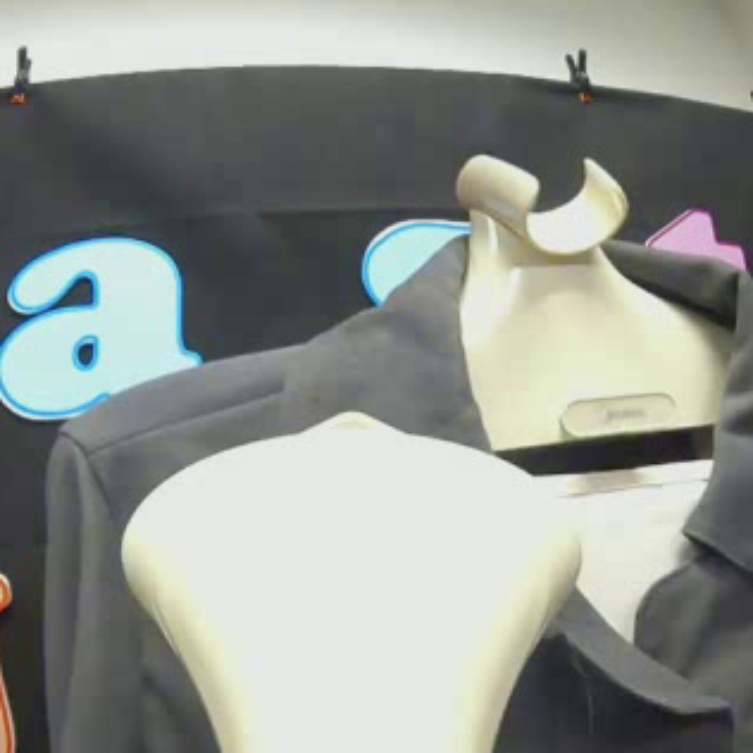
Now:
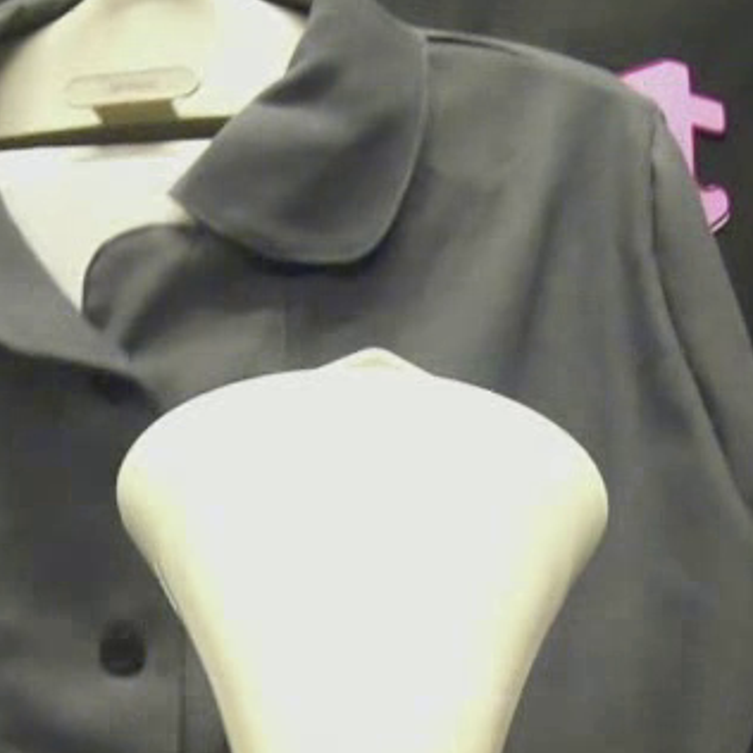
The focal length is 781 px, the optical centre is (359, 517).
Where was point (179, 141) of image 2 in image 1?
[653, 466]
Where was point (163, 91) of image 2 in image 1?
[654, 420]
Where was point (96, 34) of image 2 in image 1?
[530, 330]
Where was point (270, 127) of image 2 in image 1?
out of view
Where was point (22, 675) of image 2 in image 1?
out of view
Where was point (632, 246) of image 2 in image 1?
out of view
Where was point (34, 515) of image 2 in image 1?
out of view
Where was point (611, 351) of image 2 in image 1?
out of view
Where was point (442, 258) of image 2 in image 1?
out of view
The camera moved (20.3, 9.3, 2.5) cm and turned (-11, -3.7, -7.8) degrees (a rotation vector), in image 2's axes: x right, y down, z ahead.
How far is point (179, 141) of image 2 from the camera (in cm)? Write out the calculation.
Same point in image 1: (653, 466)
Lens distortion: too large to triangulate
Depth ≈ 24.7 cm
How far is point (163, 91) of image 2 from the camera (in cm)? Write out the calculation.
Same point in image 1: (654, 420)
Lens distortion: too large to triangulate
Depth ≈ 23.3 cm
